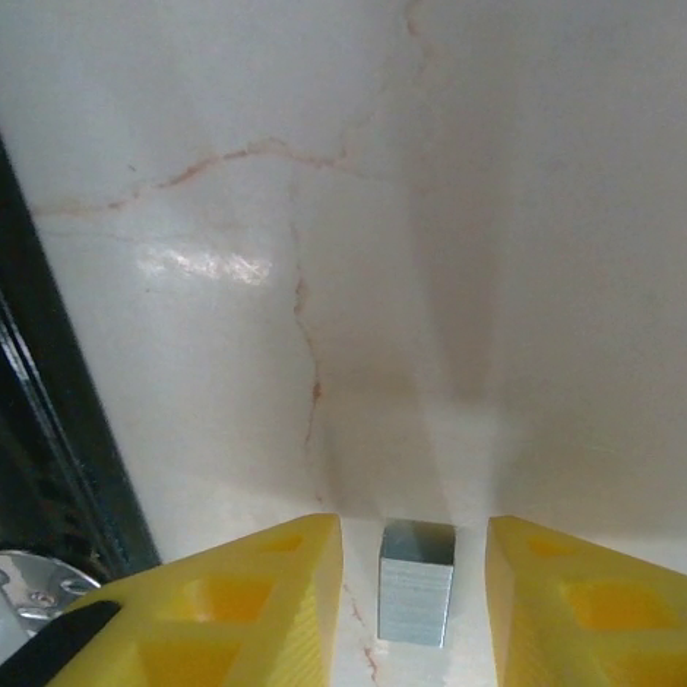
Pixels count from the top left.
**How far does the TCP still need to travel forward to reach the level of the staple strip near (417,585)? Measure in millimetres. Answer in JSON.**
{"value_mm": 5}

